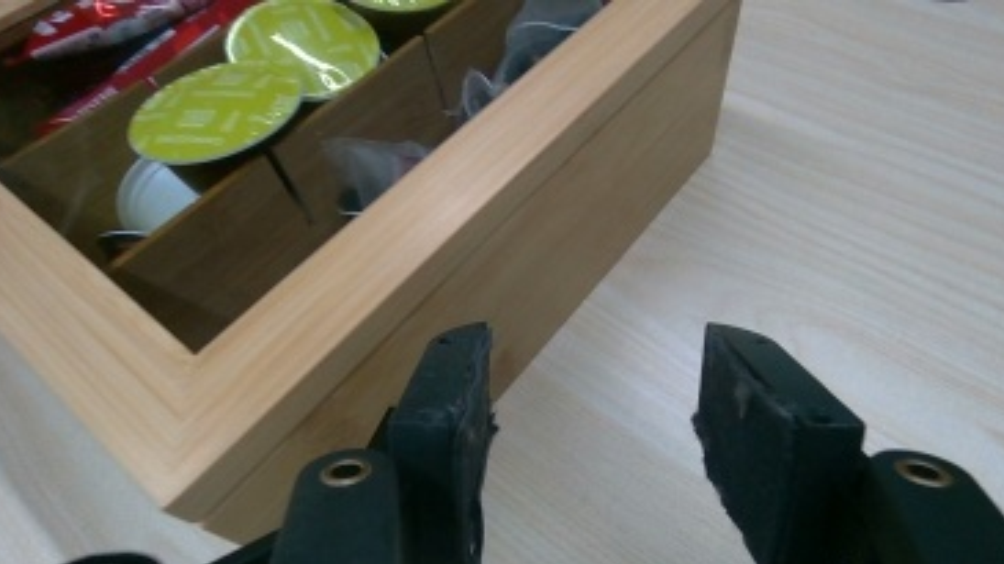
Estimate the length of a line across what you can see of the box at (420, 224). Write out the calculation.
Physical size ~ 23.8 cm
Edge pixels: (40, 372), (720, 109)
Size in pixels = sqrt((720 - 40)**2 + (372 - 109)**2) = 729 px
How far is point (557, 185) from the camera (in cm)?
17.0
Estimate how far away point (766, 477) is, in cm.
7.7
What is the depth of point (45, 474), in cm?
21.2
